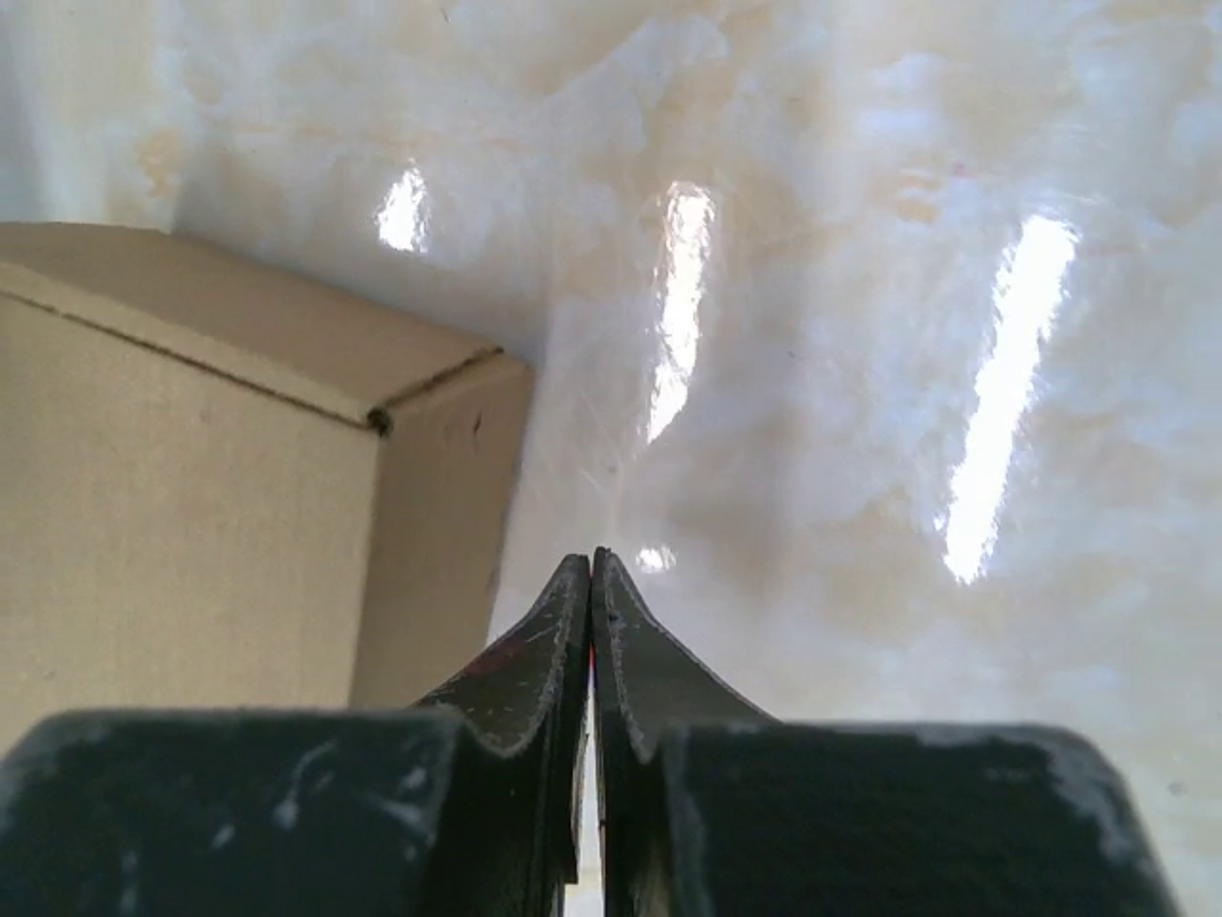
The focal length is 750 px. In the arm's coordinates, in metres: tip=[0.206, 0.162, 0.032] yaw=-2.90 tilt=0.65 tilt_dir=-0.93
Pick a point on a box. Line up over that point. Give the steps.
Box: at (256, 463)
Going straight down, the gripper lands at: (622, 526)
Error right in the picture: about -0.048 m
Error up in the picture: about 0.026 m
Picture right, in the arm's axes = (cos(yaw), sin(yaw)) = (cos(-2.90), sin(-2.90)) = (-0.971, -0.239)
Picture up, in the arm's axes = (-sin(yaw), cos(yaw)) = (0.239, -0.971)
Move = error right * picture right + error up * picture up = -0.048 * (-0.971, -0.239) + 0.026 * (0.239, -0.971) = (0.053, -0.014) m
Goal = tip + move = (0.206, 0.162) + (0.053, -0.014) = (0.259, 0.148) m
Length of the move = sqrt(0.053^2 + (-0.014)^2) = 0.055 m
Already lined up (within 0.02 m)? 0.055 >= 0.02, so no
